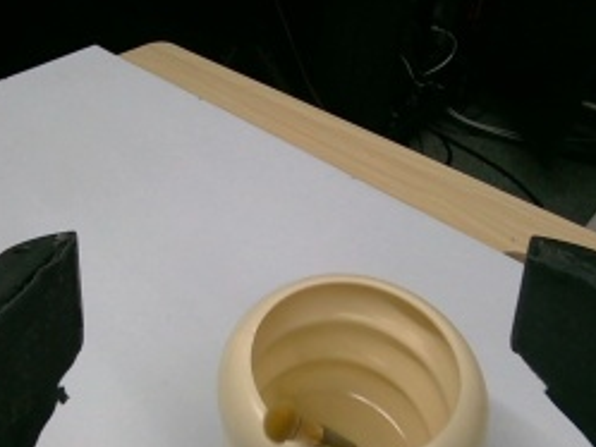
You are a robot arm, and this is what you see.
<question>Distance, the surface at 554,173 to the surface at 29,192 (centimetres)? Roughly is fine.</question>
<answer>160 cm</answer>
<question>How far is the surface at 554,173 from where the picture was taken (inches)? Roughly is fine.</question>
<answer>65 in</answer>
